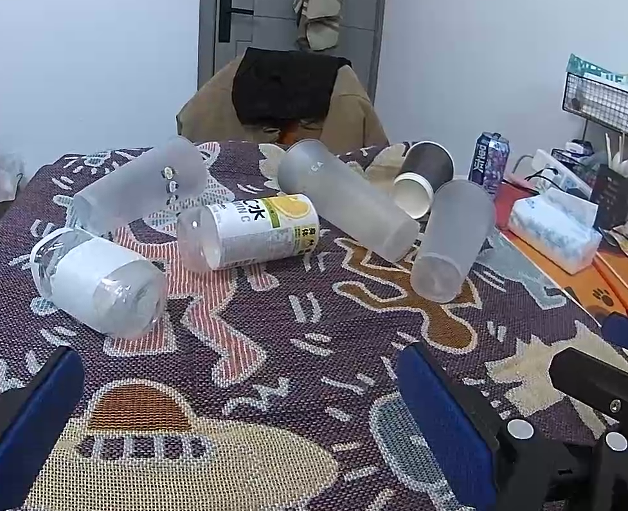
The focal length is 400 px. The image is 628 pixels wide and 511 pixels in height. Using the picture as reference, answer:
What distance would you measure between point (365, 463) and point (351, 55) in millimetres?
1912

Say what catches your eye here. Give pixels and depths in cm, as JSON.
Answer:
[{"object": "white-labelled jar", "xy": [98, 277], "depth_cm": 24.8}, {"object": "yellow-labelled bottle", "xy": [249, 230], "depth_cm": 35.5}]

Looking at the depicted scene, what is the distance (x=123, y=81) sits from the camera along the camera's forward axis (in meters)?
1.483

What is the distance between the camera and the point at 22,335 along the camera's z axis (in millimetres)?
248

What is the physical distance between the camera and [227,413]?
0.793 ft

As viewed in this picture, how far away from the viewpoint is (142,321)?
0.276 metres

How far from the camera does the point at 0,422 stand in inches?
2.35

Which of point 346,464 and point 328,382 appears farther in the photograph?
point 328,382

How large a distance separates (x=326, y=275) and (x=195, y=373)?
179 millimetres

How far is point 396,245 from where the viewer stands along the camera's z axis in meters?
0.422

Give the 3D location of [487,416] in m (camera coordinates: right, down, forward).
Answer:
(0.042, 0.037, 0.082)

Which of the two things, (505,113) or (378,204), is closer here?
(378,204)

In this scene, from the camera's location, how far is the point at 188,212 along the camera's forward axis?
1.159 ft

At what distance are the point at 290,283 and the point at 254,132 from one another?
81.7 centimetres

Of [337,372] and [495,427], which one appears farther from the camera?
[337,372]

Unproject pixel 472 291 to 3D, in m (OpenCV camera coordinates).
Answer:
(0.177, 0.040, 0.413)

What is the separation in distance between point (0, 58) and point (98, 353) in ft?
5.835

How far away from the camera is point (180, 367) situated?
0.875ft
